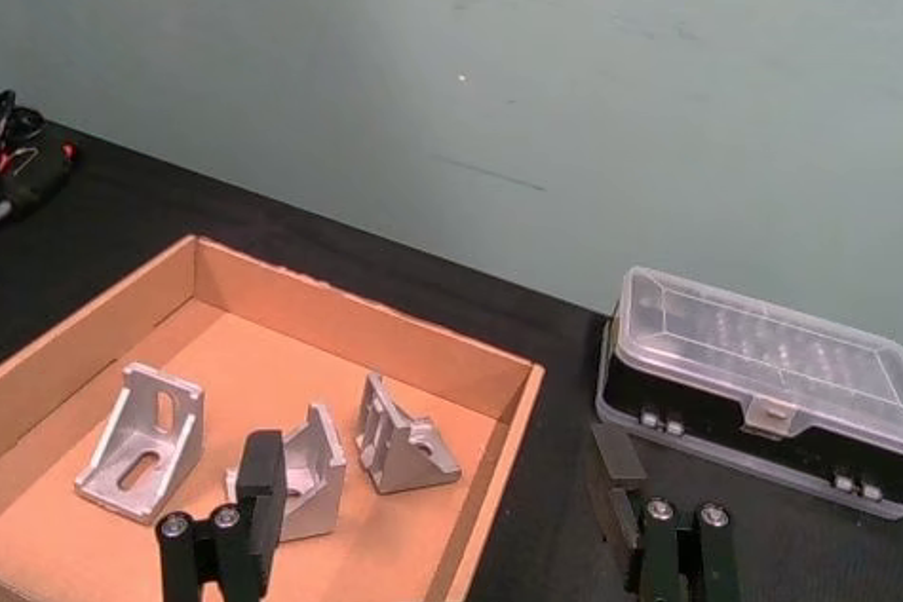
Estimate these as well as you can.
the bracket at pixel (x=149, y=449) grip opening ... 0.04 m
